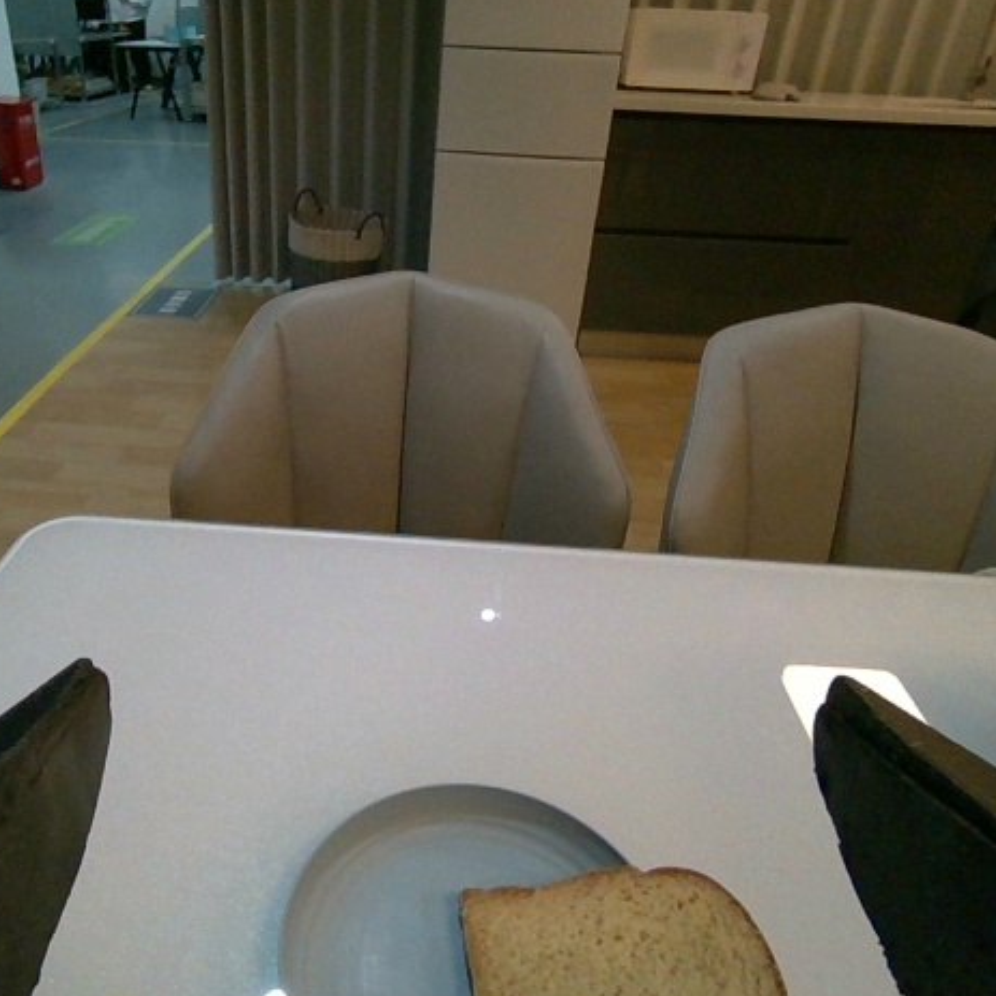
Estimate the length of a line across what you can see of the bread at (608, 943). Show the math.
Real size: about 14.1 cm
Endpoints: (465, 943), (764, 943)
Size in pixels = 764 - 465 = 299 px
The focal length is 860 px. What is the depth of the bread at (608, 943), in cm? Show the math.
Distance = focal length * real size / size in pixels = 860 * 14.1 / 299 = 40.6 cm
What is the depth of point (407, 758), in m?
0.571
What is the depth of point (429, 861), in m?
0.493
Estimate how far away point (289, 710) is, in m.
0.612
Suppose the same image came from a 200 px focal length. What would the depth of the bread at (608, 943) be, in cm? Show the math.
Distance = focal length * real size / size in pixels = 200 * 14.1 / 299 = 9.4 cm
